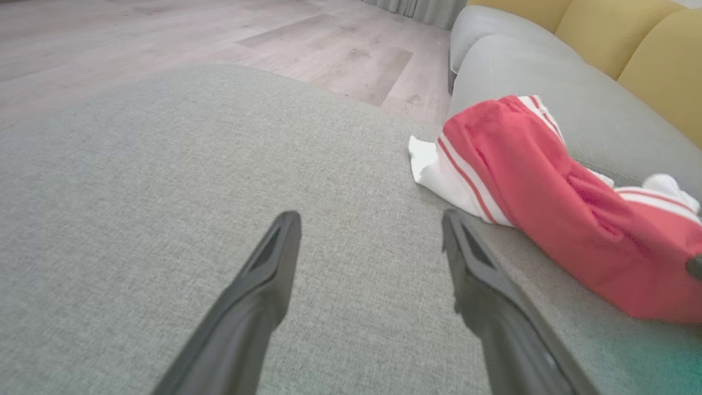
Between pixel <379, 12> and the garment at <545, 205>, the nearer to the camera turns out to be the garment at <545, 205>.
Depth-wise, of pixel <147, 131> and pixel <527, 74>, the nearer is pixel <147, 131>.
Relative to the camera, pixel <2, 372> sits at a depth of 143 millimetres.
